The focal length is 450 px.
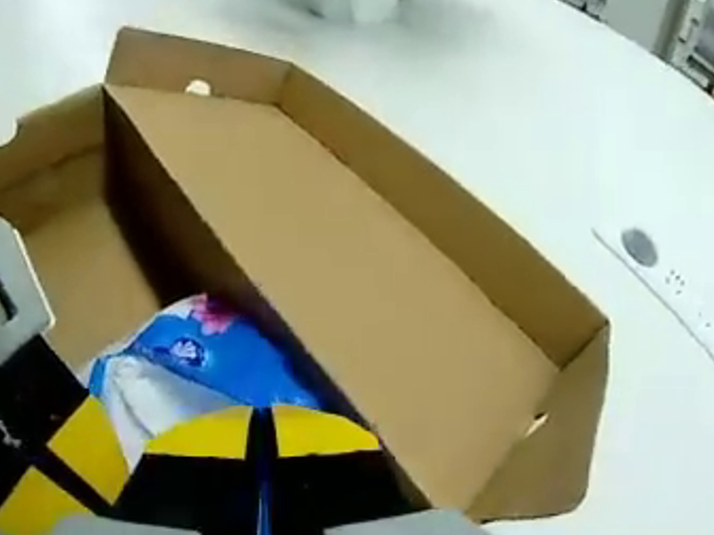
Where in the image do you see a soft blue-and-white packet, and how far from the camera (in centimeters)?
(196, 347), 15.5 centimeters

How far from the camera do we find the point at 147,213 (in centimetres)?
24.0

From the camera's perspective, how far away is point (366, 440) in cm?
9.4

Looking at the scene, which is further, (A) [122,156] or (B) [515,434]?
(A) [122,156]

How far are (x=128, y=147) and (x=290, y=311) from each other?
0.508 feet

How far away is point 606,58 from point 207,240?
0.70 metres

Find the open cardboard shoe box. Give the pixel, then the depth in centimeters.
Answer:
(345,262), 20.5 centimeters

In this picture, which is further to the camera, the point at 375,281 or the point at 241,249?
the point at 375,281

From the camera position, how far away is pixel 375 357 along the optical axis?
161mm

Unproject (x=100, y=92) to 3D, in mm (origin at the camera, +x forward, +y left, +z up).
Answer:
(228, 156, 108)

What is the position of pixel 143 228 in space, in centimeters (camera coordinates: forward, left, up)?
(26.4, 13.7, 2.4)

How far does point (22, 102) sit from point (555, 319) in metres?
0.52

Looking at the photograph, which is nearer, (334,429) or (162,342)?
(334,429)

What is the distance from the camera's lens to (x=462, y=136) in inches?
15.07

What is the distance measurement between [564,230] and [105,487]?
334 mm

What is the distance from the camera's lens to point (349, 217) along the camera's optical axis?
247 millimetres

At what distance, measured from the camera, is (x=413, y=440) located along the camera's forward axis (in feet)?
0.45

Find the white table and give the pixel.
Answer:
[683,410]

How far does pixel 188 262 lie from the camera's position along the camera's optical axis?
0.21m

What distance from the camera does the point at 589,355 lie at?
208 millimetres
